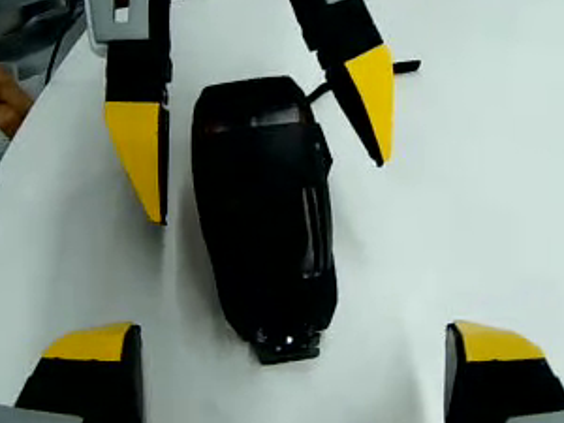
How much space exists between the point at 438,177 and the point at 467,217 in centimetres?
3.1

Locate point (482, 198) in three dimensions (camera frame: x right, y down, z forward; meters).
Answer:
(0.109, -0.004, 0.198)

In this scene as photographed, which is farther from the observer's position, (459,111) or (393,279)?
(459,111)

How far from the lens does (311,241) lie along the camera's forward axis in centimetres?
12.6

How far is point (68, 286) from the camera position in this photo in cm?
18.0

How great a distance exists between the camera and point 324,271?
0.441 ft

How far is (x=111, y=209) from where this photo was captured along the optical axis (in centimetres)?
21.4

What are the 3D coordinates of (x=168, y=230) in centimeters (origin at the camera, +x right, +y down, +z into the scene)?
(-5.9, 1.1, 20.2)

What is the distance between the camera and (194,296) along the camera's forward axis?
0.579 feet

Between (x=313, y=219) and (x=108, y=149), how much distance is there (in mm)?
184

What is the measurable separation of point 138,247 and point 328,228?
111 millimetres

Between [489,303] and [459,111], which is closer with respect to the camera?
[489,303]

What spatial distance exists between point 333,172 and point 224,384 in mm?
128

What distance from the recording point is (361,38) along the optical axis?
5.34 inches

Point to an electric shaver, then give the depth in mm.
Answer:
[269,213], 121 mm

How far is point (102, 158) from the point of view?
24.3 centimetres

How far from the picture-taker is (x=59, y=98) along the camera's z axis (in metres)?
0.301

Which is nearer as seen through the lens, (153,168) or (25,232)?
(153,168)
